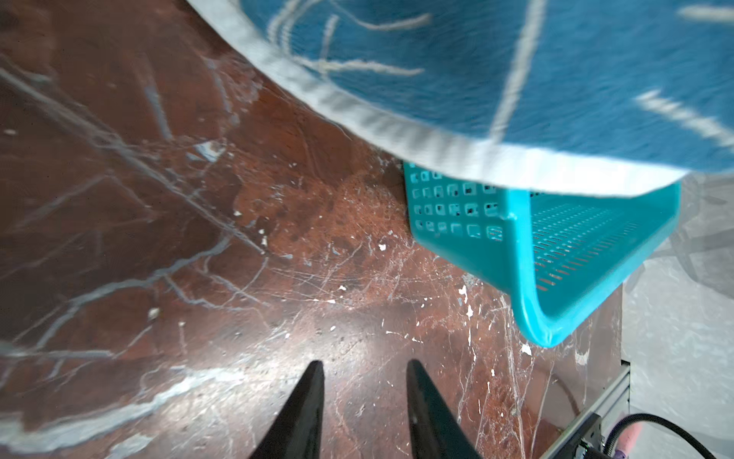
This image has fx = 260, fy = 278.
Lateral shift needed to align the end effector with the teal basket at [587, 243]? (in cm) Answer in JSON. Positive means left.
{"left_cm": -20.9}
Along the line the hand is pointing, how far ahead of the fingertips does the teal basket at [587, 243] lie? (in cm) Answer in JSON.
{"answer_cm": 14.4}
